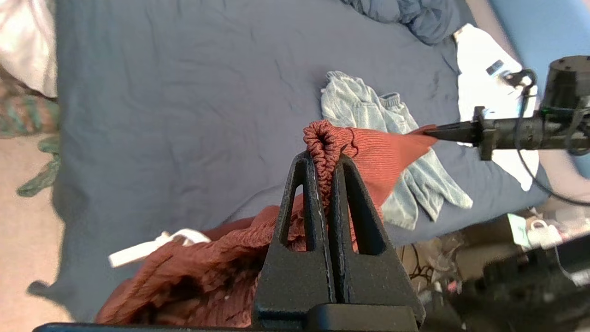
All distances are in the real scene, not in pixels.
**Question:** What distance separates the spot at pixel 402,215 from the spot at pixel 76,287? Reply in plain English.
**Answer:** The 3D distance between the spot at pixel 402,215 and the spot at pixel 76,287 comes to 75.2 centimeters.

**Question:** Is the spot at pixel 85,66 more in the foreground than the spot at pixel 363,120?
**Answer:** yes

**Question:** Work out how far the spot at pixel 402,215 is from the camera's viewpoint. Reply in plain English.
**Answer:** The z-distance from the camera to the spot at pixel 402,215 is 82.6 centimeters.

